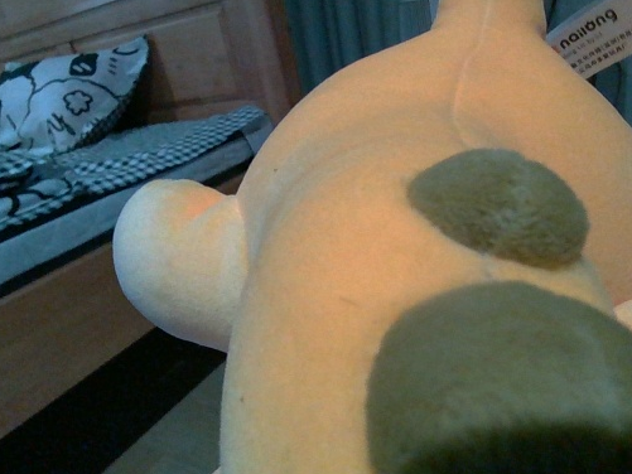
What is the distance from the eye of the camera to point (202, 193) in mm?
144

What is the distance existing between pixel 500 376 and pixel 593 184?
6.8cm

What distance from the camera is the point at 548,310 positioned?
0.224 ft

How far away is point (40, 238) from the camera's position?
739mm

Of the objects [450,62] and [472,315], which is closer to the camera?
[472,315]

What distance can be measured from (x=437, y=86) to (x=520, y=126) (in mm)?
21

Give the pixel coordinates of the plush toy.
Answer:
(362, 290)

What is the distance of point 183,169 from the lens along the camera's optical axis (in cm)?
88.1

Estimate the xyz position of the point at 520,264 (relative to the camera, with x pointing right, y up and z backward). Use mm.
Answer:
(30, -4, -72)

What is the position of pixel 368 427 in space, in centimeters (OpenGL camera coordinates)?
(0.7, -2.6, -6.7)

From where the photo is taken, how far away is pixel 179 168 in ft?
2.881

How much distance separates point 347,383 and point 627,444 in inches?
1.40

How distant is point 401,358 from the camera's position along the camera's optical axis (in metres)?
0.068

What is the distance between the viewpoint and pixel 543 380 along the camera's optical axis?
6.0 centimetres

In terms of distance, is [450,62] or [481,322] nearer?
[481,322]

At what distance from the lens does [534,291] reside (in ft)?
0.231

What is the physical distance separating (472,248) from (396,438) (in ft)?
0.094
